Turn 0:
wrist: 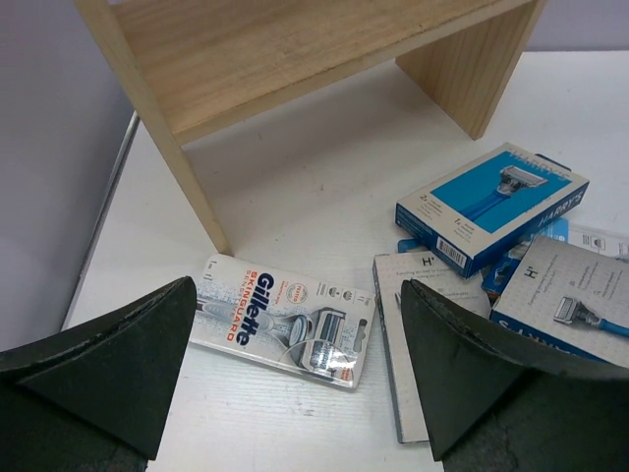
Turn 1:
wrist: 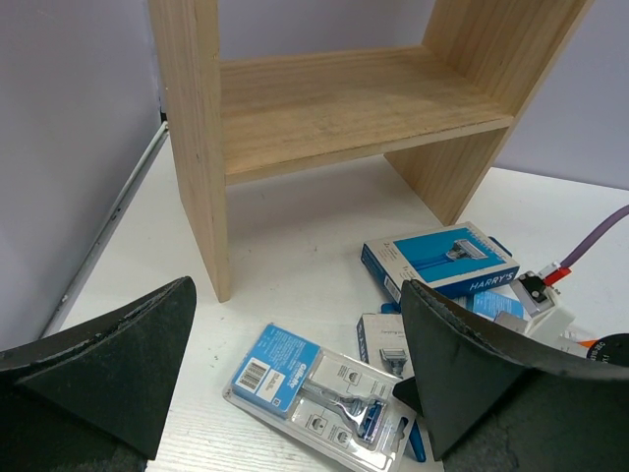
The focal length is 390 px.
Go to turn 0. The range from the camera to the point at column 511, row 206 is 419 millimeters.
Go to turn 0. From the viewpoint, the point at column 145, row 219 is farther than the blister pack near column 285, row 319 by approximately 97 millimeters.
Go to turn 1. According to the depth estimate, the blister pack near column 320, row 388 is 417 millimeters from the camera.
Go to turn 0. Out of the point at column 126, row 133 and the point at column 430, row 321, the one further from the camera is the point at column 126, row 133.
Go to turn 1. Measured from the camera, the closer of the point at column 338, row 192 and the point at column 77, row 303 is the point at column 77, row 303.
